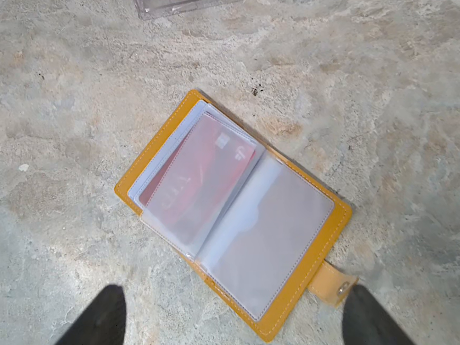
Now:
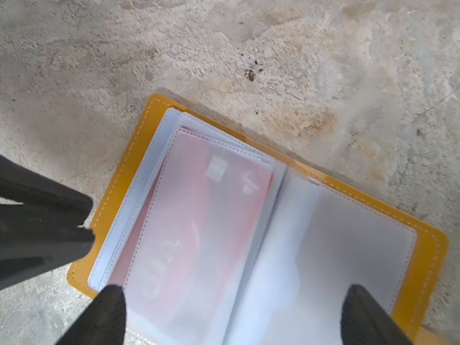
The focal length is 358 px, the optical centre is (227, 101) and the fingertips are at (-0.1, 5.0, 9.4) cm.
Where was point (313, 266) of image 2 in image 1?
[268, 211]
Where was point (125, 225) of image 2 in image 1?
[158, 163]
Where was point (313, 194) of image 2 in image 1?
[277, 169]
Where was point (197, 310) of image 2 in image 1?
[192, 220]
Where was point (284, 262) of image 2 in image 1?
[251, 205]
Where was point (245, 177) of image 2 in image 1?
[238, 149]
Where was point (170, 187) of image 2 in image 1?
[191, 146]
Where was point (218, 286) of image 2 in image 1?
[208, 209]
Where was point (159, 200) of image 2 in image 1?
[182, 152]
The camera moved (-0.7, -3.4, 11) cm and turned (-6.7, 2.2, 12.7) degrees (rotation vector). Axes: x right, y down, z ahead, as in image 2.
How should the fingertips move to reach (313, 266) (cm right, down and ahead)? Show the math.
Same point in image 1: (268, 211)
Lens distortion: small
Without the rotation = (268, 211) rotated by (6.7, -2.2, -12.7) degrees = (271, 157)
Disparity in y = 157 - 266 = -109 px
Pixels from centre = 157 - 101 = 56 px
Depth = (focal length * move down - pixels from centre * move ahead) / disparity = (358 * (-3.4) - 56 * 11) / (-109) = (-1217.2 - 616) / (-109) = -1833.2 / (-109) = 16.8 cm
Right of the camera: about 4.1 cm
Down from the camera: about 7.2 cm
From the fingertips = (right, down, depth) - fingertips = (4.1, 7.2, 16.8) - (-0.1, 5.0, 9.4) = (4.2, 2.2, 7.4) cm
Between the fingers? no
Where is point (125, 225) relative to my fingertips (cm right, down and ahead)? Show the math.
Same point in image 1: (158, 163)
Lens distortion: small
Without the rotation = (158, 163) rotated by (6.7, -2.2, -12.7) degrees = (156, 136)
Disparity in y = 136 - 225 = -89 px
Pixels from centre = 136 - 101 = 35 px
Depth = (focal length * move down - pixels from centre * move ahead) / disparity = (358 * (-3.4) - 35 * 11) / (-89) = (-1217.2 - 385) / (-89) = -1602.2 / (-89) = 18.0 cm
Right of the camera: about -5.1 cm
Down from the camera: about 5.8 cm
From the fingertips = (right, down, depth) - fingertips = (-5.1, 5.8, 18.0) - (-0.1, 5.0, 9.4) = (-5.0, 0.8, 8.6) cm
Between the fingers? no
